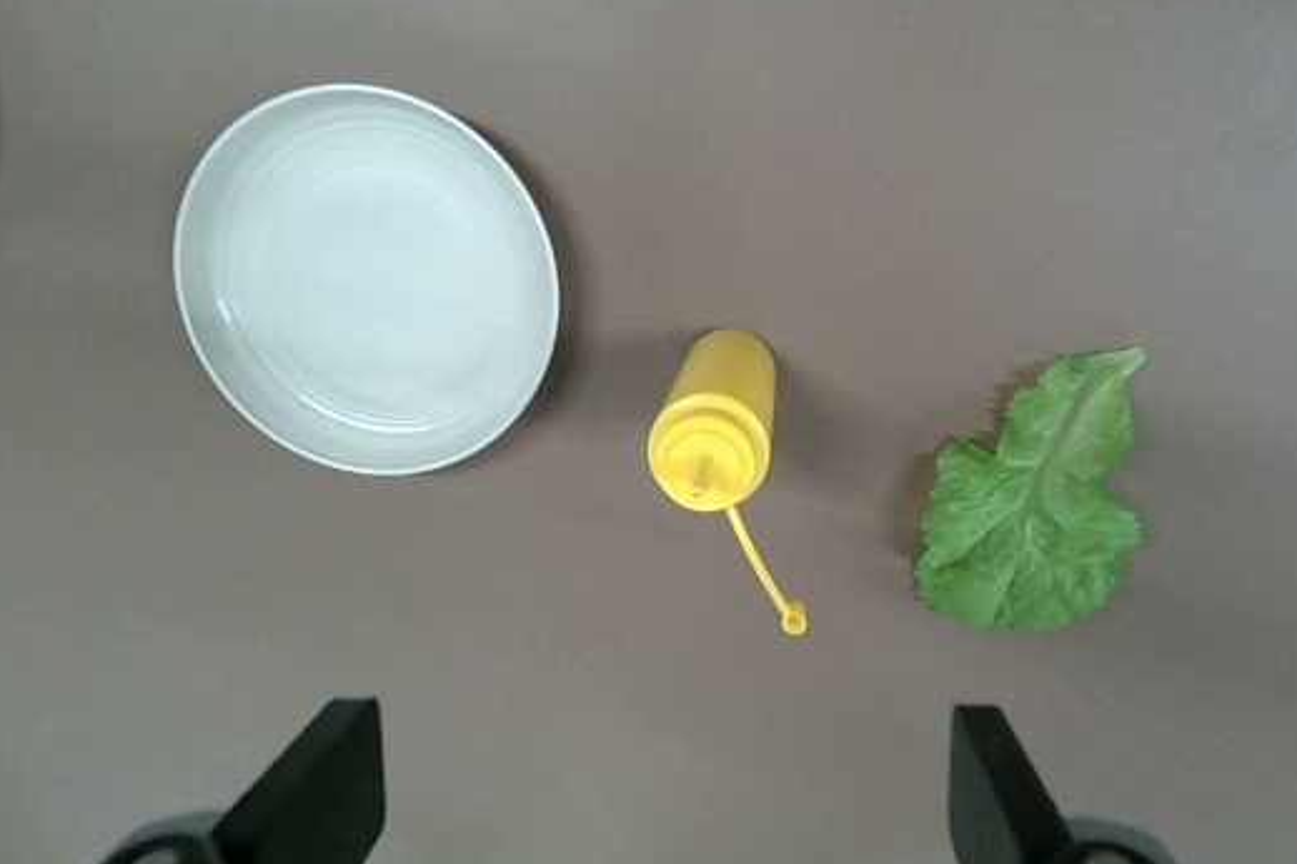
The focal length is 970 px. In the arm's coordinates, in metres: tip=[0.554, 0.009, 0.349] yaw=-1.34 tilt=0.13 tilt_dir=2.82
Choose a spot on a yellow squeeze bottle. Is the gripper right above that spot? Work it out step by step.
Yellow squeeze bottle: at (714, 421)
Spot straight below the gripper: (747, 388)
Offset right in the image ~ -0.010 m
Offset up in the image ~ -0.004 m
Image right, in the arm's axes = (cos(yaw), sin(yaw)) = (cos(-1.34), sin(-1.34)) = (0.229, -0.973)
Image up, in the arm's axes = (-sin(yaw), cos(yaw)) = (0.973, 0.229)
Move = offset right * image right + offset up * image up = -0.010 * (0.229, -0.973) + (-0.004) * (0.973, 0.229) = (-0.006, 0.009) m
New position = tip + move = (0.554, 0.009) + (-0.006, 0.009) = (0.548, 0.018) m
Distance to move = sqrt((-0.006)**2 + 0.009**2) = 0.011 m
Lined up (within 0.02 m)? 0.011 < 0.02, so yes
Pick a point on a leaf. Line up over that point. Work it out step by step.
Leaf: at (1025, 534)
Spot straight below the gripper: (747, 388)
Offset right in the image ~ 0.139 m
Offset up in the image ~ -0.099 m
Image right, in the arm's axes = (cos(yaw), sin(yaw)) = (cos(-1.34), sin(-1.34)) = (0.229, -0.973)
Image up, in the arm's axes = (-sin(yaw), cos(yaw)) = (0.973, 0.229)
Move = offset right * image right + offset up * image up = 0.139 * (0.229, -0.973) + (-0.099) * (0.973, 0.229) = (-0.064, -0.158) m
New position = tip + move = (0.554, 0.009) + (-0.064, -0.158) = (0.490, -0.149) m
Distance to move = sqrt((-0.064)**2 + (-0.158)**2) = 0.170 m
Lined up before the move (within 0.02 m)? 0.170 >= 0.02, so no
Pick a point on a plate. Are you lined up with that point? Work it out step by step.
Plate: at (364, 264)
Spot straight below the gripper: (747, 388)
Offset right in the image ~ -0.204 m
Offset up in the image ~ 0.042 m
Image right, in the arm's axes = (cos(yaw), sin(yaw)) = (cos(-1.34), sin(-1.34)) = (0.229, -0.973)
Image up, in the arm's axes = (-sin(yaw), cos(yaw)) = (0.973, 0.229)
Move = offset right * image right + offset up * image up = -0.204 * (0.229, -0.973) + 0.042 * (0.973, 0.229) = (-0.006, 0.208) m
New position = tip + move = (0.554, 0.009) + (-0.006, 0.208) = (0.548, 0.217) m
Distance to move = sqrt((-0.006)**2 + 0.208**2) = 0.208 m
Lined up (within 0.02 m)? 0.208 >= 0.02, so no
